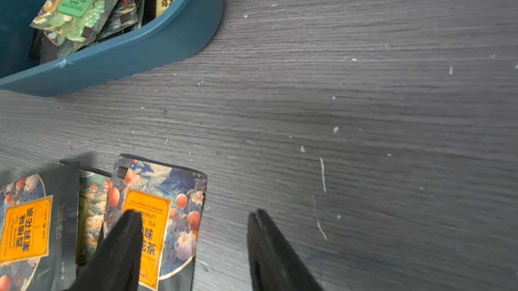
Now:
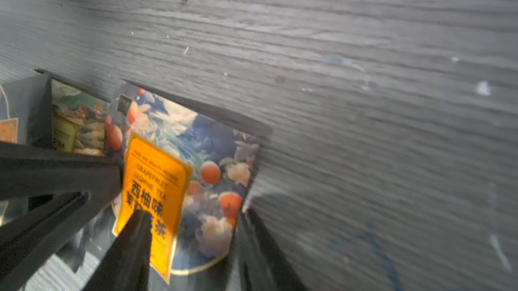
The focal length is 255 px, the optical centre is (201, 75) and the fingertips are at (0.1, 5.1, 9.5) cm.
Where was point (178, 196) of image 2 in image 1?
[163, 221]
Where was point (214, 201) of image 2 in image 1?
[185, 219]
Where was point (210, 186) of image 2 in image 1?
[182, 209]
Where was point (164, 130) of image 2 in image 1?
[152, 182]
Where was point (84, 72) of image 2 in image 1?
[98, 160]
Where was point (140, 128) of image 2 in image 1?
[135, 184]
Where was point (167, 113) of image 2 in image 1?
[153, 171]
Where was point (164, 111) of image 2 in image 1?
[151, 170]
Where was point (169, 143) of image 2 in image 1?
[155, 189]
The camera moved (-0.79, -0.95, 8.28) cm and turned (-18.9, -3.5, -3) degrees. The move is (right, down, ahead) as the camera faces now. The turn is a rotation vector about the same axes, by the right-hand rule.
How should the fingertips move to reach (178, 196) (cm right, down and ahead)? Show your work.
In image 1: (163, 221)
Lens distortion: small, but non-square pixels can throw off triangulation
Estimated depth ≈ 9.9 cm
Right of the camera ≈ -0.9 cm
Down from the camera ≈ 4.4 cm
From the fingertips = (right, down, depth) - fingertips = (-0.9, 4.4, 9.9) - (0.1, 5.1, 9.5) = (-1.0, -0.7, 0.4) cm
Is that point where the fingertips would close? maybe
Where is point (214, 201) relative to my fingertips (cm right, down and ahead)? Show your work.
In image 1: (185, 219)
Lens distortion: small, but non-square pixels can throw off triangulation
Estimated depth ≈ 9.5 cm
Right of the camera ≈ 0.5 cm
Down from the camera ≈ 4.4 cm
From the fingertips = (right, down, depth) - fingertips = (0.5, 4.4, 9.5) - (0.1, 5.1, 9.5) = (0.4, -0.7, 0.0) cm
Is that point where the fingertips would close? yes
